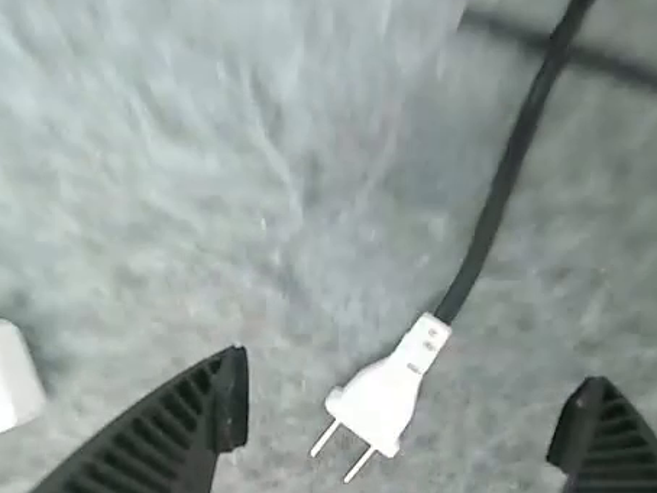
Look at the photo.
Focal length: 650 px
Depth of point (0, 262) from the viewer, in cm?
Point (0, 262) sits 19 centimeters from the camera.
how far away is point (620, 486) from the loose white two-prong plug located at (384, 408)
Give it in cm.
The distance separating the loose white two-prong plug located at (384, 408) and point (620, 486) is roughly 9 centimeters.
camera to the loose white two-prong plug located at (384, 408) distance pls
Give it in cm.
The distance between the lens and the loose white two-prong plug located at (384, 408) is 18 centimeters.
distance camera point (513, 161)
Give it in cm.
Point (513, 161) lies at roughly 18 centimeters from the camera.
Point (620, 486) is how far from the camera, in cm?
The range from the camera to point (620, 486) is 9 centimeters.
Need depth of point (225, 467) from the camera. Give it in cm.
Point (225, 467) sits 19 centimeters from the camera.
